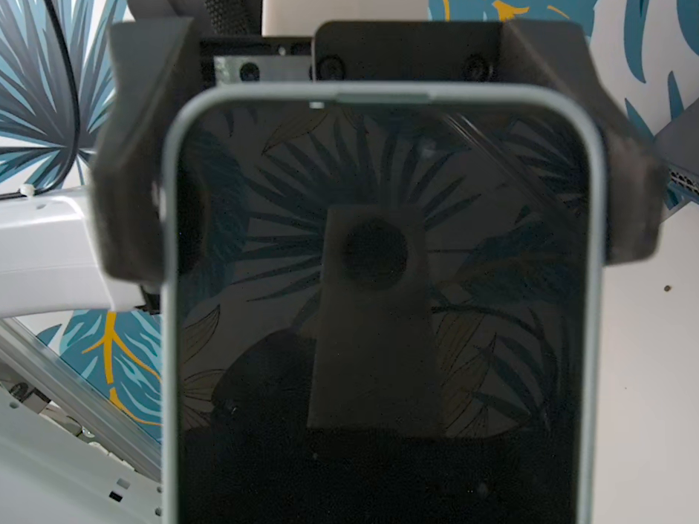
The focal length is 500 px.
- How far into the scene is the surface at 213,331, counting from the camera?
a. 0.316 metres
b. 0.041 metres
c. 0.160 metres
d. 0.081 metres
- d
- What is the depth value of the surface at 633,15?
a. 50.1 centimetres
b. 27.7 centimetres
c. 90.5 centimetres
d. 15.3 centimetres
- a
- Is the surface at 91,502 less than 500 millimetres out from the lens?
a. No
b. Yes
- b
